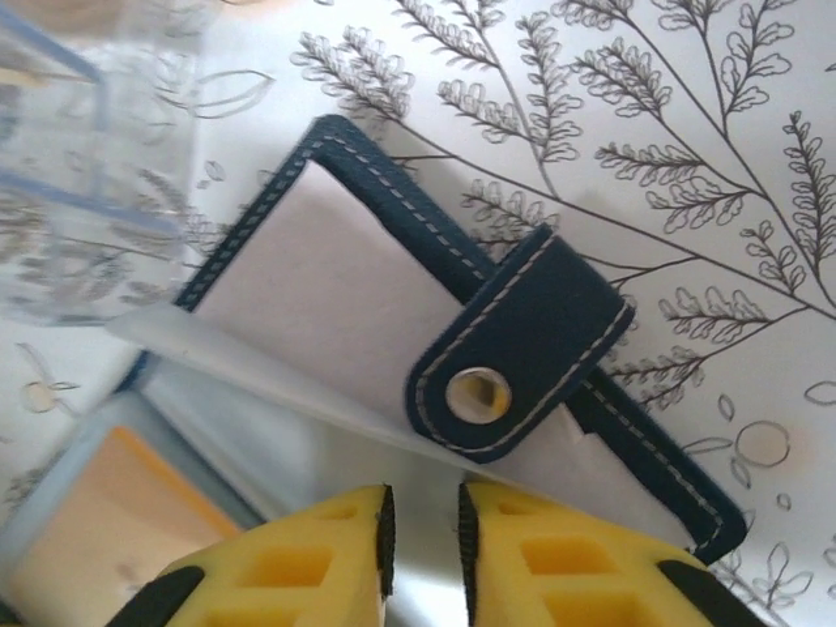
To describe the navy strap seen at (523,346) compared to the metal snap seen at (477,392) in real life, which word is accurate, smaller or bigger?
bigger
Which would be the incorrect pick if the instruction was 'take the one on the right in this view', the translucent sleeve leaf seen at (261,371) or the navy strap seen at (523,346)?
the translucent sleeve leaf
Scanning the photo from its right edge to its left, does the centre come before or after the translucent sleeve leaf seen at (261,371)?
before
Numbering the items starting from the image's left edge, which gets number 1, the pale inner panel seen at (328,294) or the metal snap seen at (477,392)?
the pale inner panel
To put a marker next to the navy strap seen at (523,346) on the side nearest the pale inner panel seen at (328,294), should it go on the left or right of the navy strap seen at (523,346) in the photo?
left
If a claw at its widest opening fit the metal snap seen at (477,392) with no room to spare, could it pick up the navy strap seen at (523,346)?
no
